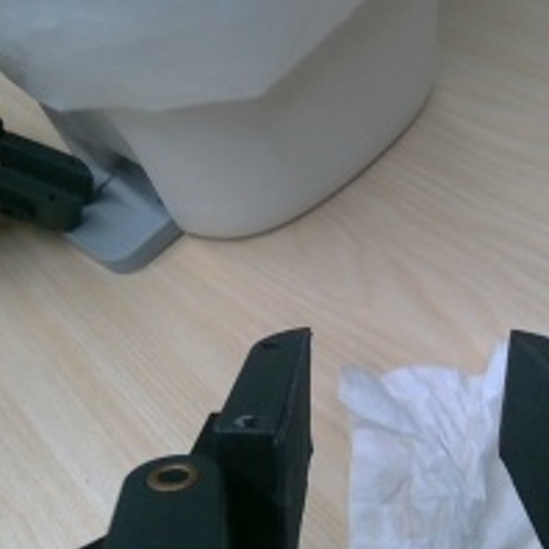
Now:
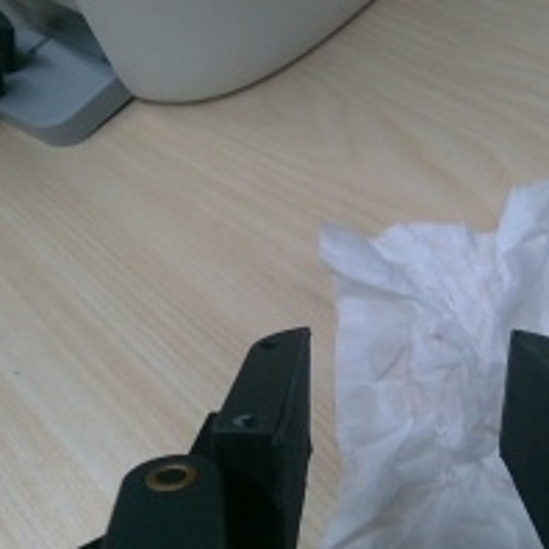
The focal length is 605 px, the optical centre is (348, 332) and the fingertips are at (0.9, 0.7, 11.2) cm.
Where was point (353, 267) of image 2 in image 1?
[366, 410]
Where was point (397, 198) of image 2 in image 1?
[404, 338]
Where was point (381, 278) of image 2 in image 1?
[388, 419]
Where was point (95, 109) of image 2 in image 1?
[152, 245]
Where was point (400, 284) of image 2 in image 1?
[403, 422]
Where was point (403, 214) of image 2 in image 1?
[408, 354]
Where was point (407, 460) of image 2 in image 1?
out of view
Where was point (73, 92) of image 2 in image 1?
[135, 230]
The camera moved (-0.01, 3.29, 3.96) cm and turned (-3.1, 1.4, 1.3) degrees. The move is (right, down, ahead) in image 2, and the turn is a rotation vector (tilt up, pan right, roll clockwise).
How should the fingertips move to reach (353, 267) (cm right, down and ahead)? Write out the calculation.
Same point in image 1: (366, 410)
Lens distortion: small
Without the rotation = (366, 410) rotated by (3.1, -1.4, -1.3) degrees = (353, 377)
Disparity in y = 377 - 267 = 110 px
Pixels from centre = 377 - 332 = 45 px
Depth = (focal length * move down - pixels from centre * move ahead) / disparity = (605 * 3.29 - 45 * 3.96) / 110 = (1990.45 - 178.2) / 110 = 1812.25 / 110 = 16.5 cm
Right of the camera = (x - centre x) * depth / focal length = (353 - 348) * 16.5 / 605 = 0.1 cm
Down from the camera = (y - centre y) * depth / focal length = (267 - 332) * 16.5 / 605 = -1.8 cm
From the fingertips = (right, down, depth) - fingertips = (0.1, -1.8, 16.5) - (0.9, 0.7, 11.2) = (-0.8, -2.5, 5.3) cm
Between the fingers? no
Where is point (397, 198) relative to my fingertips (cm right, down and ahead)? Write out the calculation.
Same point in image 1: (404, 338)
Lens distortion: small
Without the rotation = (404, 338) rotated by (3.1, -1.4, -1.3) degrees = (389, 304)
Disparity in y = 304 - 198 = 106 px
Pixels from centre = 304 - 332 = -28 px
Depth = (focal length * move down - pixels from centre * move ahead) / disparity = (605 * 3.29 - (-28) * 3.96) / 106 = (1990.45 - (-110.88)) / 106 = 2101.33 / 106 = 19.8 cm
Right of the camera = (x - centre x) * depth / focal length = (397 - 348) * 19.8 / 605 = 1.6 cm
Down from the camera = (y - centre y) * depth / focal length = (198 - 332) * 19.8 / 605 = -4.4 cm
From the fingertips = (right, down, depth) - fingertips = (1.6, -4.4, 19.8) - (0.9, 0.7, 11.2) = (0.7, -5.1, 8.6) cm
Between the fingers? no
